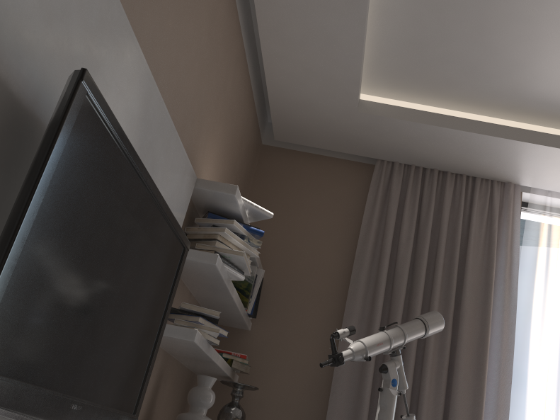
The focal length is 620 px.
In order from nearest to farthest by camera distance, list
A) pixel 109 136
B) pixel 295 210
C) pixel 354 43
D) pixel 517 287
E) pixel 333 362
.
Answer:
pixel 109 136
pixel 333 362
pixel 354 43
pixel 517 287
pixel 295 210

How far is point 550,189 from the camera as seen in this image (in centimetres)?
400

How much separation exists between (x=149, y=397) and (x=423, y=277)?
176 cm

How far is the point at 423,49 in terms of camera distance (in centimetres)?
331

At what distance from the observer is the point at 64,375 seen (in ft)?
5.12

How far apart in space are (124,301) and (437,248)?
2488 mm

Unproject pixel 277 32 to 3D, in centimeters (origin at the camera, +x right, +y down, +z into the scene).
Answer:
(-1, -91, 321)

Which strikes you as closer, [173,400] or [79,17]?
[79,17]

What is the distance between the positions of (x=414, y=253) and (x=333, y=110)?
41.5 inches

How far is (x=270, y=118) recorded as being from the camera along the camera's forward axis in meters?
4.40

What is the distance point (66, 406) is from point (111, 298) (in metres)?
0.30

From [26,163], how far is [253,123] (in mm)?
2548

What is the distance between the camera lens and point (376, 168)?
4.17 metres

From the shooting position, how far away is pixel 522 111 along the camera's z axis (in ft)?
11.8

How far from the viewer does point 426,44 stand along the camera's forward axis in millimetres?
3269

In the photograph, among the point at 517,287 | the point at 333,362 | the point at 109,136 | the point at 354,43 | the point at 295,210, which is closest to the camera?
the point at 109,136

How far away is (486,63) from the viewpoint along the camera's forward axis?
10.8 ft

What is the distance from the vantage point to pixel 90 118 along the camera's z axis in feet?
4.74

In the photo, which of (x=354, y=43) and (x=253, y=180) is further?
(x=253, y=180)

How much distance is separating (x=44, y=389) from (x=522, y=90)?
2.93 meters

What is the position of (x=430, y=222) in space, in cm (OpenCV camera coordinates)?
(97, 8, 393)

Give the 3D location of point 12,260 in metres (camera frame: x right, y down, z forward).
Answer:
(-0.50, 0.10, 1.24)

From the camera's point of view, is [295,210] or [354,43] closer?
[354,43]
